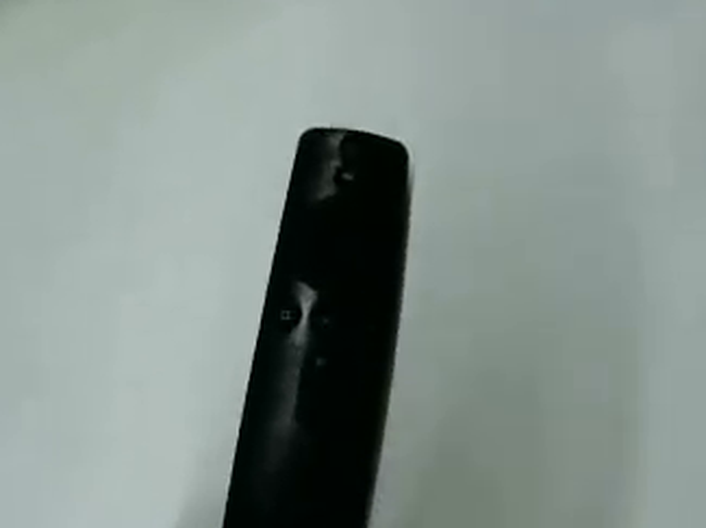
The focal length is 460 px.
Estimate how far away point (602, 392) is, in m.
0.14
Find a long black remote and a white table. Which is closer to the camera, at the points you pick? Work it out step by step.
Long black remote: pixel (316, 370), depth ≈ 13.0 cm
White table: pixel (3, 209), depth ≈ 15.8 cm
Depths: 13.0 < 15.8
Answer: long black remote
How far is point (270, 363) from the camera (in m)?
0.13
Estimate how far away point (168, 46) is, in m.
0.18
